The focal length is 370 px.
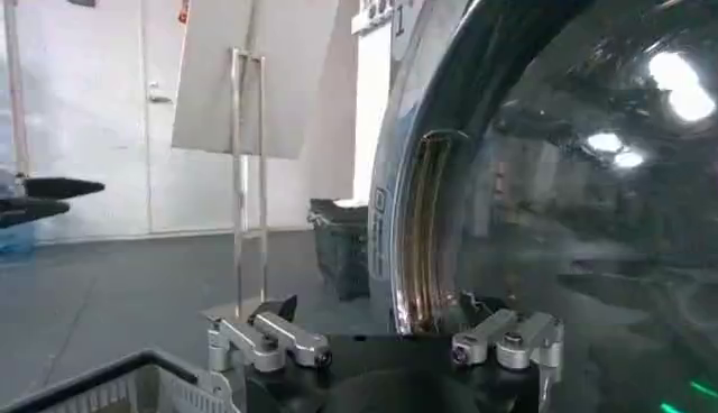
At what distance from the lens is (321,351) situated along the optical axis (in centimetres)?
12.8

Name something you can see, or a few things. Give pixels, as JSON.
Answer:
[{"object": "chrome ring", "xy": [421, 225]}]
